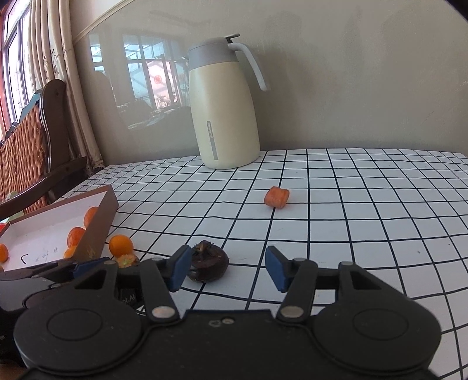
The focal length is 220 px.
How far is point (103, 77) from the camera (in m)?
0.57
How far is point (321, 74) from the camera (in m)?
0.40
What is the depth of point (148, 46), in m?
0.48
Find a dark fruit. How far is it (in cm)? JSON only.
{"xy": [209, 264], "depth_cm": 18.8}
